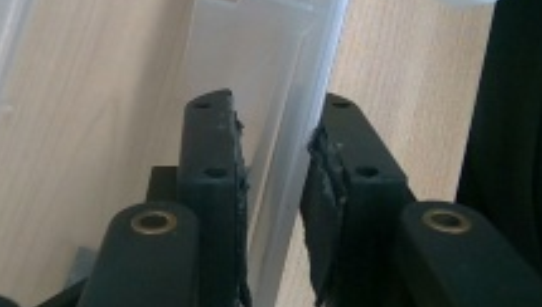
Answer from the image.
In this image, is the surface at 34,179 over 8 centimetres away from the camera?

Yes.

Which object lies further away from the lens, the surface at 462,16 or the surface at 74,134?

The surface at 462,16.

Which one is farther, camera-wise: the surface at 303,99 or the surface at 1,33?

The surface at 1,33.

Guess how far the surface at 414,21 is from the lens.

20.1 centimetres.

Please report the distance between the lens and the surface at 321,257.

9.0 centimetres.

